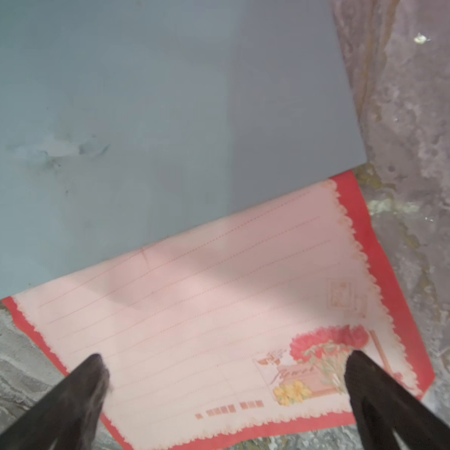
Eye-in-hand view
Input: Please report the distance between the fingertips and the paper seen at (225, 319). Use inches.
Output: 0.8
